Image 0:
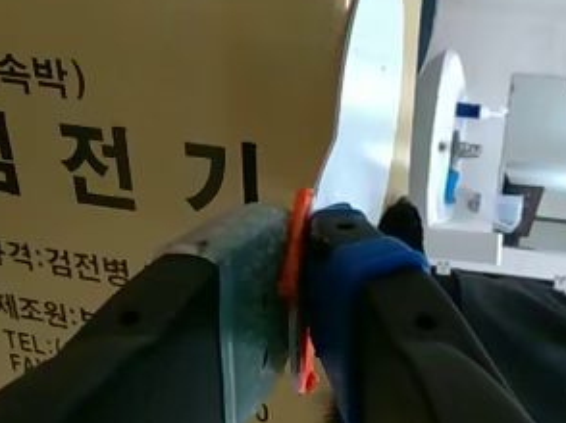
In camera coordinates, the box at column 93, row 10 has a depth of 15 cm.
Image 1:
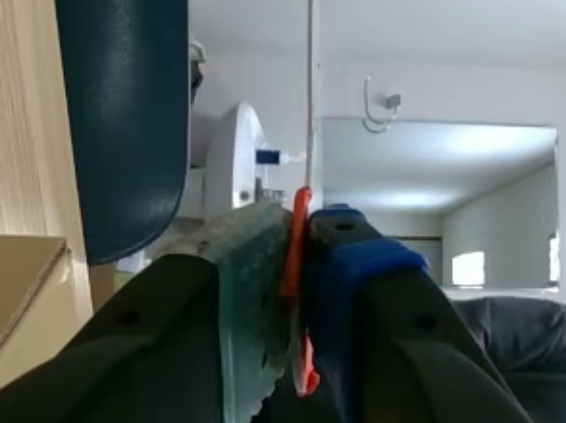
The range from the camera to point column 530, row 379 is 110 cm.
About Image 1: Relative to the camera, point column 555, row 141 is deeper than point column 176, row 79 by 199 cm.
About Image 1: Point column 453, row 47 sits 252 cm from the camera.
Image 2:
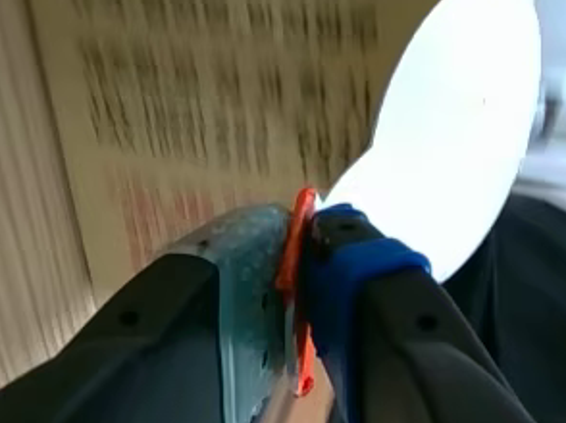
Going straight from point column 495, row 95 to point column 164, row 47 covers 8 cm.
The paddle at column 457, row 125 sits 17 cm from the camera.
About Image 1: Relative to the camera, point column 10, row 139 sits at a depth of 45 cm.
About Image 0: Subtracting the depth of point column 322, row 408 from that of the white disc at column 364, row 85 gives -2 cm.
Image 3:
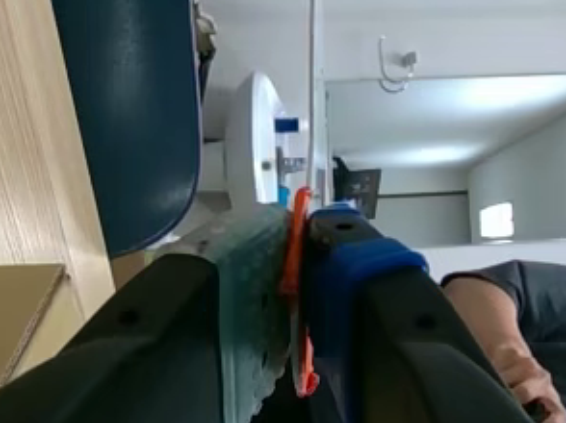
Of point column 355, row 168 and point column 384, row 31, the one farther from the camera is point column 355, row 168.
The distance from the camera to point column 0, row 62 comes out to 43 cm.
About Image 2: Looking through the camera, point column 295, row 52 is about 16 cm away.
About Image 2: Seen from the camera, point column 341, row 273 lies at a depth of 9 cm.
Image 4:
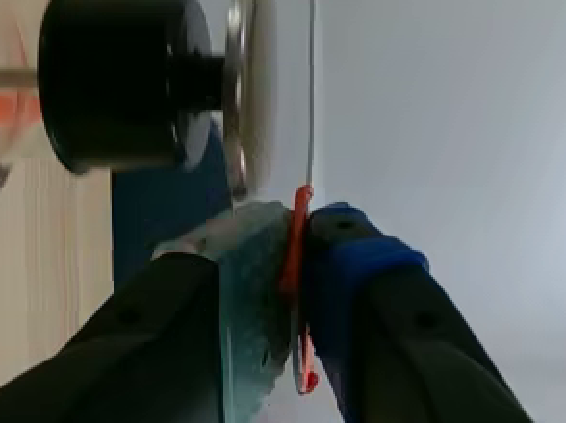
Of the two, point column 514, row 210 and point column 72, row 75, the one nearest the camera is point column 72, row 75.
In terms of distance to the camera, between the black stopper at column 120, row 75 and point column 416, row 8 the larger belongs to point column 416, row 8.
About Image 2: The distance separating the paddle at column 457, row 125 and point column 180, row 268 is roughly 10 cm.
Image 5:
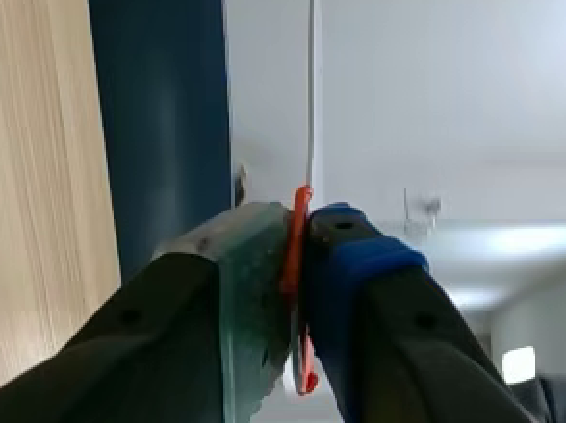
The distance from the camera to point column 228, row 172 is 65 cm.
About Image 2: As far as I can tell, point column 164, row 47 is 17 cm from the camera.
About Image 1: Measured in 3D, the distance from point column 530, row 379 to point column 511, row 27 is 152 cm.
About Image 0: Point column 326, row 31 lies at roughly 13 cm from the camera.
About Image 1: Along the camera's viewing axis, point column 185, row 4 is 62 cm out.
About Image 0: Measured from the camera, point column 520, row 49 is 256 cm away.
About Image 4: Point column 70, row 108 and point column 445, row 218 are 166 cm apart.
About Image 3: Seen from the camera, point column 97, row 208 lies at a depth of 61 cm.
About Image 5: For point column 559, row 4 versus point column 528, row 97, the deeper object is point column 528, row 97.
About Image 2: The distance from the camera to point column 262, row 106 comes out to 17 cm.
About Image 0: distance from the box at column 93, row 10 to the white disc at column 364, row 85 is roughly 5 cm
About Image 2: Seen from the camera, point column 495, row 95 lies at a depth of 17 cm.
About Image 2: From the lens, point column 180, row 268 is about 9 cm away.
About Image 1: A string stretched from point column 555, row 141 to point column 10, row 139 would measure 245 cm.
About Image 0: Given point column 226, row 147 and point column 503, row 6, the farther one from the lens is point column 503, row 6.
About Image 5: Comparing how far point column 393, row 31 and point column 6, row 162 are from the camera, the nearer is point column 6, row 162.
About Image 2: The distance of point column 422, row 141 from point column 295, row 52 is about 3 cm.
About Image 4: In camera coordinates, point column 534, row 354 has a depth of 246 cm.
